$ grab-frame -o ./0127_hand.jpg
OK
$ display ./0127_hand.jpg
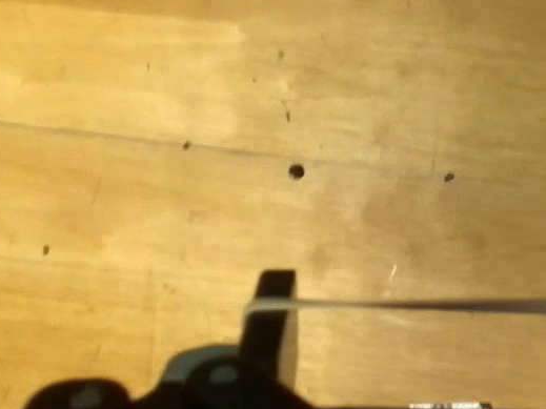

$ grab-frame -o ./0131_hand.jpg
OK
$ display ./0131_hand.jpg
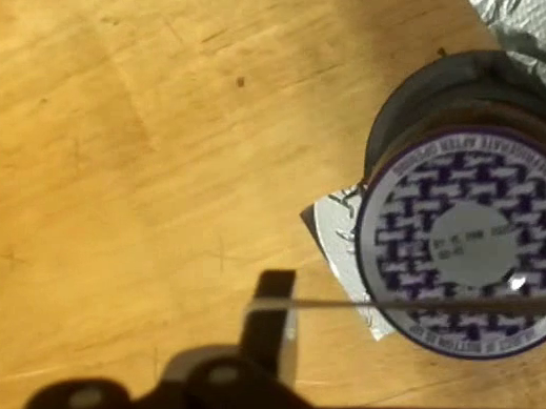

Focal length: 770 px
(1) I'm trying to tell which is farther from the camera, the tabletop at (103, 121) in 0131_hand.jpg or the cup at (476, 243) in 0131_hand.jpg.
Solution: Farther: the tabletop
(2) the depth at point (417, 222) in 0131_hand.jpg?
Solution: The depth is 20.8 cm.
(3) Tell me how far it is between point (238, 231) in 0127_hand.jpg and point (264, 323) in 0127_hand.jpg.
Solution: That's roughly 34.2 cm.
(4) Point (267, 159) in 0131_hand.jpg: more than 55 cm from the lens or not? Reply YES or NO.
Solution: NO
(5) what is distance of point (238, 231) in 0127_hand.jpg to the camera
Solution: 47.5 cm or so.
